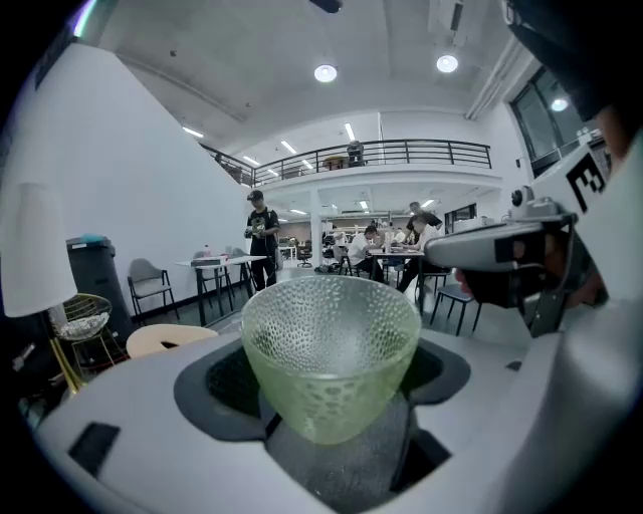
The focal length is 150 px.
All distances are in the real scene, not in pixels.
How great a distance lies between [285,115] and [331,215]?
3790 millimetres

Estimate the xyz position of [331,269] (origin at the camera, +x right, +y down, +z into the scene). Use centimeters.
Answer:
(22.1, 36.2, 390.5)

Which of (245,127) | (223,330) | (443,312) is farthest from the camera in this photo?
(245,127)

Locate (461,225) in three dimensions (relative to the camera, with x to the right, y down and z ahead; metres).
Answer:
(6.062, -1.322, 5.183)

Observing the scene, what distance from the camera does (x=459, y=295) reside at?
3.449 ft

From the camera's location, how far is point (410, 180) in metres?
3.158

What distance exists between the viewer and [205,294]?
214.0 centimetres

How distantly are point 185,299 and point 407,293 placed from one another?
349.9cm

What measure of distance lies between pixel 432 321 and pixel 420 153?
416.4 centimetres

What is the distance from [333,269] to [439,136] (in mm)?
4947

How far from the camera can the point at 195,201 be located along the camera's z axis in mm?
1945

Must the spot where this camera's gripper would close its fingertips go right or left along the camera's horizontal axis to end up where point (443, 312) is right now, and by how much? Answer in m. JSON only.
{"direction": "right", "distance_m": 1.489}

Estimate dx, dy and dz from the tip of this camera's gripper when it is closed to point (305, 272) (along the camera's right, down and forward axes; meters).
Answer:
(-0.476, 0.427, 4.134)

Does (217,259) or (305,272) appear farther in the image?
(305,272)

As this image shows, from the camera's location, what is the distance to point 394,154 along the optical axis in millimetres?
3458

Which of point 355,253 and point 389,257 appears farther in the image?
point 355,253

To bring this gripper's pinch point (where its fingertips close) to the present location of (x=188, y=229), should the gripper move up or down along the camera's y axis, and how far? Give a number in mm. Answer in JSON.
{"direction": "up", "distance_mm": 459}

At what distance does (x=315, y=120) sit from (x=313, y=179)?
2.160 meters

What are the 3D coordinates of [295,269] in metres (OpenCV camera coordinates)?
(-0.851, 0.447, 4.786)

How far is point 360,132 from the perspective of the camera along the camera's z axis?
503.3 centimetres

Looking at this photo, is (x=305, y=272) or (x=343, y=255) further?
(x=305, y=272)

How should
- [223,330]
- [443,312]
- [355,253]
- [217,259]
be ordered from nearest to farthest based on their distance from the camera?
[223,330] → [217,259] → [443,312] → [355,253]

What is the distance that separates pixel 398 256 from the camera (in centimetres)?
153.2

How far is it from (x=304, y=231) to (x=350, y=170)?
178.69 inches

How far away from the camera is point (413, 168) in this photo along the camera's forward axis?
3.007m

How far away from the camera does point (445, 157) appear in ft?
9.729

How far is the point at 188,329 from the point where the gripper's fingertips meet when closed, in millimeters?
369
